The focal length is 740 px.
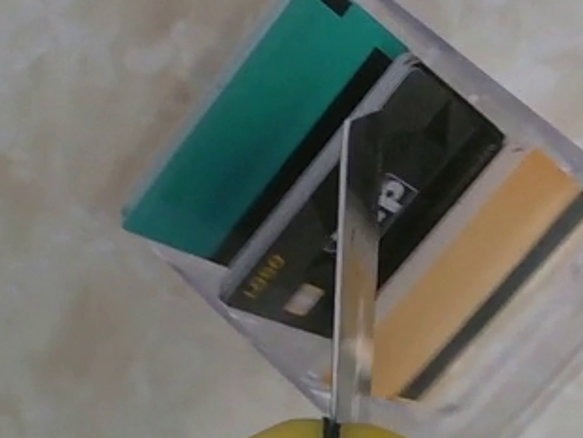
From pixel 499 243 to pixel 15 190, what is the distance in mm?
230

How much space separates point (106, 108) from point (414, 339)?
17.9 cm

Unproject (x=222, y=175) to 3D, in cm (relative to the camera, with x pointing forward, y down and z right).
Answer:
(21.9, -1.3, -2.0)

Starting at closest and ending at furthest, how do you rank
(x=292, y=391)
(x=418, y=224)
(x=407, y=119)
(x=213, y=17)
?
(x=407, y=119)
(x=418, y=224)
(x=292, y=391)
(x=213, y=17)

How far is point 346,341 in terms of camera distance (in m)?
0.095

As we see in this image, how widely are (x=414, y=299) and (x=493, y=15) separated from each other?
0.110 meters

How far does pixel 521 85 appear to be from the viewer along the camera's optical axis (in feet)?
0.804

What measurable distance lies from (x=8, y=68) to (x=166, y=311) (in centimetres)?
14.5

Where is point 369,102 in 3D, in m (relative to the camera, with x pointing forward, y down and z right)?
(0.197, -0.031, 0.021)

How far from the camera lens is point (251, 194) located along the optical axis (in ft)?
0.751

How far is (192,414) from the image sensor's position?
29.3 centimetres

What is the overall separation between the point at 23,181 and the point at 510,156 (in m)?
0.234

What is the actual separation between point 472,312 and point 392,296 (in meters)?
0.035

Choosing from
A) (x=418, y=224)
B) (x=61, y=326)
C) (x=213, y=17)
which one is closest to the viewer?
(x=418, y=224)

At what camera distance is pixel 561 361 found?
23.3 cm

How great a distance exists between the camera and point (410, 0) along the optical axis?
26.5cm

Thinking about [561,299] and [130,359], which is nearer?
[561,299]

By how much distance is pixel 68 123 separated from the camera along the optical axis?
1.093 ft

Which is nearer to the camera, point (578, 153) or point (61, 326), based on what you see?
point (578, 153)

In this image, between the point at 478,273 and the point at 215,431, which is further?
the point at 215,431

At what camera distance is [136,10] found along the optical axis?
0.321 meters

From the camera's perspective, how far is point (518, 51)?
0.809 ft

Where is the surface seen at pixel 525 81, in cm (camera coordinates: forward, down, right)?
(24.4, -4.6, 7.9)
